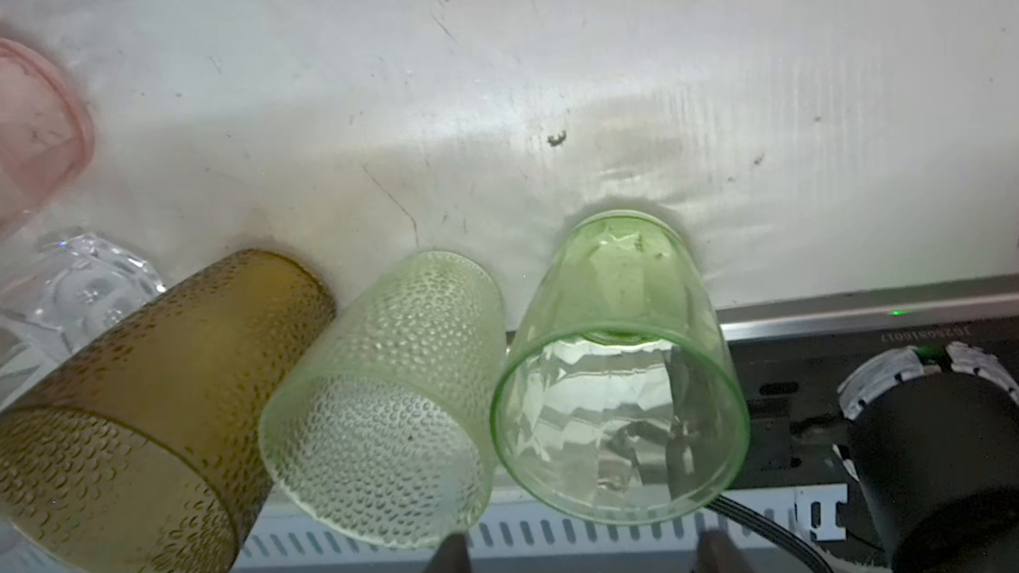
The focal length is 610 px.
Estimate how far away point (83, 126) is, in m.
0.229
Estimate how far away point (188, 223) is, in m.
0.248
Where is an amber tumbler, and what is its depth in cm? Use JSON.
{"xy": [117, 464], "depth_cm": 21.6}
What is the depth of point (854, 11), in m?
0.189
